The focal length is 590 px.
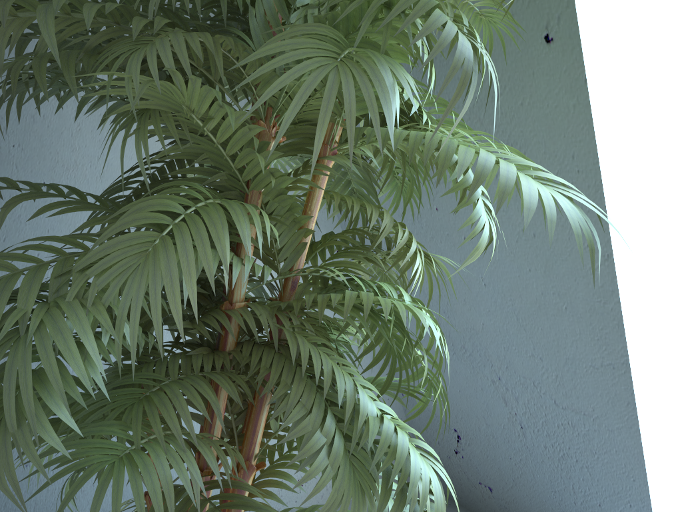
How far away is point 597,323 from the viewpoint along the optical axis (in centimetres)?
165

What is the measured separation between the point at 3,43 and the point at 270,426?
596 mm

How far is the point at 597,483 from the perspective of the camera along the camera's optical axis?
1.97 metres

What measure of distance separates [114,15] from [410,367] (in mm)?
624

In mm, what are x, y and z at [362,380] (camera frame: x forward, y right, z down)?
(803, 29, 169)

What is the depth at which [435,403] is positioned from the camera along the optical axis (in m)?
1.05

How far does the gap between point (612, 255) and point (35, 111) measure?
63.0 inches

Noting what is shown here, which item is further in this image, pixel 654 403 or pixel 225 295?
pixel 654 403

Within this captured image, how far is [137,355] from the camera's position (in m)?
0.80

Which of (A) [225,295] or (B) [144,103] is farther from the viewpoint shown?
(A) [225,295]

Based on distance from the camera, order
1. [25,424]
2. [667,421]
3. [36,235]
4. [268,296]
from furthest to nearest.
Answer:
[667,421] > [36,235] > [268,296] > [25,424]

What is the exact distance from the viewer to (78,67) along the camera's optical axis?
2.99ft

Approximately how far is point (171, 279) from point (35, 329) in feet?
0.43

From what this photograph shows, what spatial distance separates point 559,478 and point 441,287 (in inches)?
31.7

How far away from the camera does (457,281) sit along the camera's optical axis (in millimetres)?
2000

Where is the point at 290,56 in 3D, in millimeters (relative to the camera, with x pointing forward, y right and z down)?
(509, -43, -172)

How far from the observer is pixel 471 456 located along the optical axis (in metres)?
2.48

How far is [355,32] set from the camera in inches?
27.4

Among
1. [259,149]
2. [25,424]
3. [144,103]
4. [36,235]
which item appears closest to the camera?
[25,424]

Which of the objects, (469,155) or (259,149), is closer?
(469,155)

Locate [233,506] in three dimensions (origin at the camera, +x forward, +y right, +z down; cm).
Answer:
(79, -14, 33)

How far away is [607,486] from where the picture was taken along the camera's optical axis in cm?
195

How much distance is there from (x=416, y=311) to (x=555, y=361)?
49.9 inches
